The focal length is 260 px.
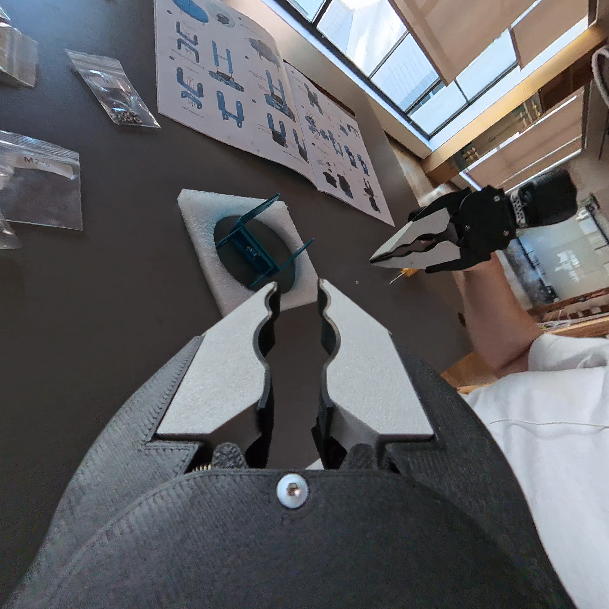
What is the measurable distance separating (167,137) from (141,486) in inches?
11.02

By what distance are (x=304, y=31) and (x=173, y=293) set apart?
4184mm

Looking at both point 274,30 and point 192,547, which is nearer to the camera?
point 192,547

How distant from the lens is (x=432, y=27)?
3.47 metres

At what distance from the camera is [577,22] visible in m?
3.93

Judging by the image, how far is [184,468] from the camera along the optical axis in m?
0.06

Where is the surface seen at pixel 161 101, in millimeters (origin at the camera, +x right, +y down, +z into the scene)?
(-136, -193, 250)

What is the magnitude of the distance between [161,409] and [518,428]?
1.081 feet

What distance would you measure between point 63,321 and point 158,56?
293mm

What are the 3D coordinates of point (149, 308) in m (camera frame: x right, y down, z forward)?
(-0.103, 0.003, 0.174)

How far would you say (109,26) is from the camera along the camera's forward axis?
0.24m

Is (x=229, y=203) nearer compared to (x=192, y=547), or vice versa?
(x=192, y=547)

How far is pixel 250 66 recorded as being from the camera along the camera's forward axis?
1.193ft

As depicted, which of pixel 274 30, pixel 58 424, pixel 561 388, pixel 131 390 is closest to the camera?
pixel 58 424

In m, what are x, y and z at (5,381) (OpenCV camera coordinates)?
(-0.140, 0.036, 0.121)

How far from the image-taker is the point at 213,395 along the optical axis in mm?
73

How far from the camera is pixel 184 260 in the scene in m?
0.20

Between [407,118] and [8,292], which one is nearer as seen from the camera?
[8,292]

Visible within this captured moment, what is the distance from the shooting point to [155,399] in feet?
0.23

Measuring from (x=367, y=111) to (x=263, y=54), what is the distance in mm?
430

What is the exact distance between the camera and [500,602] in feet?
0.12

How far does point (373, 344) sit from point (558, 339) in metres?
0.41

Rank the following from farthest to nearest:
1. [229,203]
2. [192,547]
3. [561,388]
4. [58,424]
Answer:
[561,388] → [229,203] → [58,424] → [192,547]
